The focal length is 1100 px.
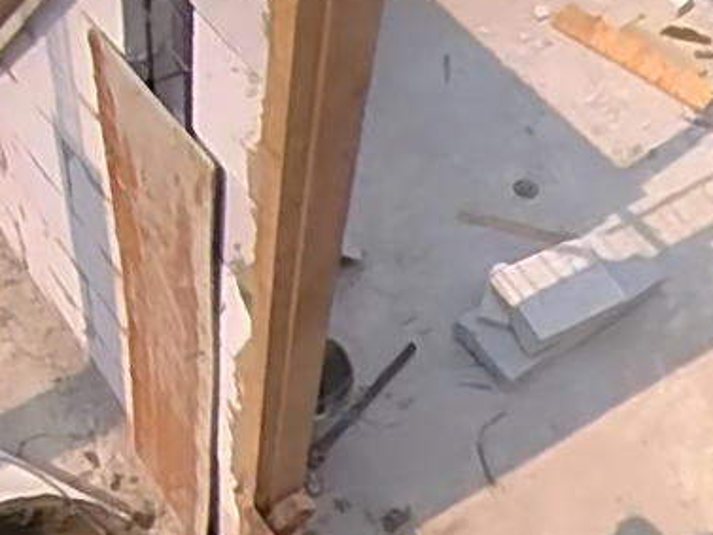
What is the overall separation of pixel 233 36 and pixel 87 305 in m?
1.138

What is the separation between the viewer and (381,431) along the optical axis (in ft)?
7.857

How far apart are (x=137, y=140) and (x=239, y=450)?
0.577m

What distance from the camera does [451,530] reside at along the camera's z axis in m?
2.319

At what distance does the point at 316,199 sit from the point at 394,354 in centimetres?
127.9

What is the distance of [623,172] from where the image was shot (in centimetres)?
287.9

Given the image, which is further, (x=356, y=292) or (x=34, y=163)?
(x=356, y=292)

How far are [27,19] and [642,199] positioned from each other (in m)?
1.762

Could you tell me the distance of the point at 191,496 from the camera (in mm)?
2088

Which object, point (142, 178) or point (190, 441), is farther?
point (190, 441)

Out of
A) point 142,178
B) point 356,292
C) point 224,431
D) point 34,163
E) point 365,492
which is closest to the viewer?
point 142,178

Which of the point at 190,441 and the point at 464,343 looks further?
the point at 464,343

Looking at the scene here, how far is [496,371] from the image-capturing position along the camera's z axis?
245.8 centimetres

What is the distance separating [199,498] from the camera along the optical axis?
2088 mm

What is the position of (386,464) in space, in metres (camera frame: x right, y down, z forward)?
(0.064, 0.418, 2.364)

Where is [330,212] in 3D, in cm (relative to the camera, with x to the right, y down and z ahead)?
(-3.0, -6.3, 125.6)

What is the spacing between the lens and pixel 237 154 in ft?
4.101

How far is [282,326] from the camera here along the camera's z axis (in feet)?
4.566

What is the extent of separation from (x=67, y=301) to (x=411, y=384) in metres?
0.761

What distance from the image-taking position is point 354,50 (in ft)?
3.586

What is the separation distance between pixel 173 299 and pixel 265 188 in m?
0.468

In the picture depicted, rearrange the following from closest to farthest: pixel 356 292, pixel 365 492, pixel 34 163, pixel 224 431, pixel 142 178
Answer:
pixel 142 178, pixel 224 431, pixel 34 163, pixel 365 492, pixel 356 292

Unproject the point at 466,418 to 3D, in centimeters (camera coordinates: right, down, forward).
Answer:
(23.8, 32.8, 241.5)
